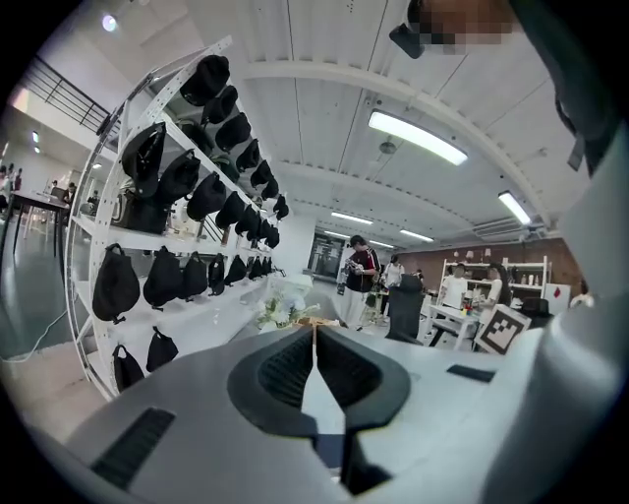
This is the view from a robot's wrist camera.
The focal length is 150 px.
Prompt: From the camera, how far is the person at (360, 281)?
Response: Estimated at 2.18m.

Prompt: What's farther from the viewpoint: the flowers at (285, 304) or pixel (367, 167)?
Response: Probably pixel (367, 167).

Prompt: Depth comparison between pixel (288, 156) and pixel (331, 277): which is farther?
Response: pixel (331, 277)

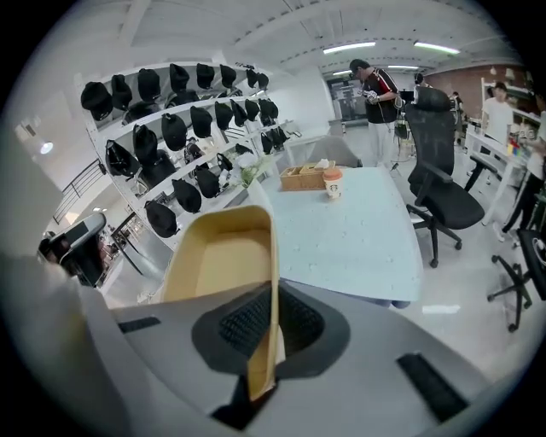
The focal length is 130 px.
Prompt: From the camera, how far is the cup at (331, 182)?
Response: Estimated at 0.51m.

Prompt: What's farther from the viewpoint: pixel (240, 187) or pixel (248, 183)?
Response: Probably pixel (240, 187).

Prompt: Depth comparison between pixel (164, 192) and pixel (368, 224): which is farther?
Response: pixel (164, 192)

